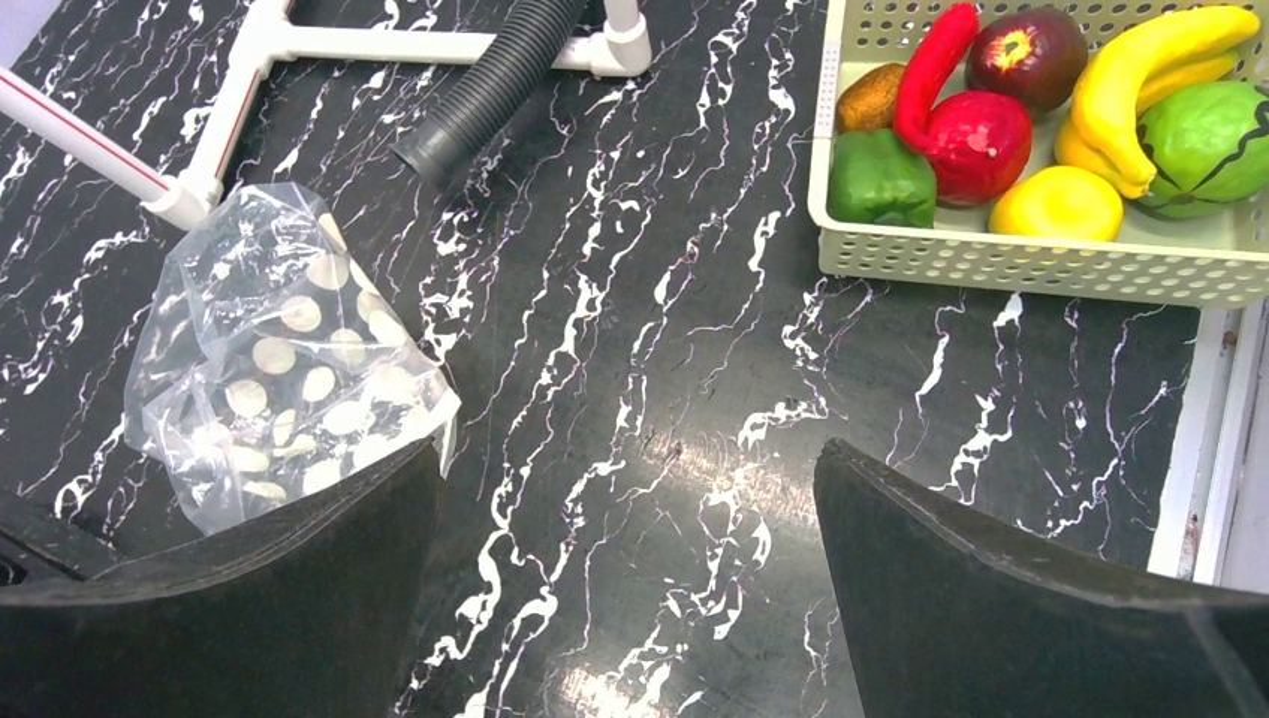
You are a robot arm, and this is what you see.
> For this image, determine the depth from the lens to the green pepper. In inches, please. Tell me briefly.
16.0 inches.
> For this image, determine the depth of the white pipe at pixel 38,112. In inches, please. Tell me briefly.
16.8 inches.
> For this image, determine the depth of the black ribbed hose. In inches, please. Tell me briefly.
19.1 inches.
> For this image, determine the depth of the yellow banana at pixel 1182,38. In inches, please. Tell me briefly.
15.9 inches.
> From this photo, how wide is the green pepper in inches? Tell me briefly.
Approximately 2.5 inches.
